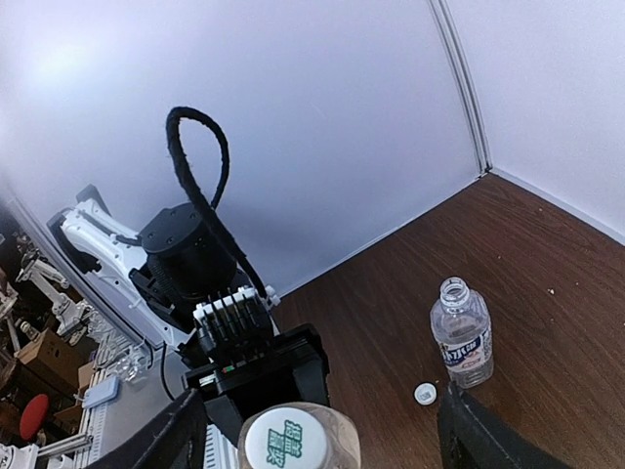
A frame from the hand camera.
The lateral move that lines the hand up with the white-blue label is 16.1 centimeters right.
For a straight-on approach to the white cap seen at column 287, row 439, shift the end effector 1.1 centimeters left and 1.3 centimeters down.
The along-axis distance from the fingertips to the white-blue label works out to 18.8 centimeters.
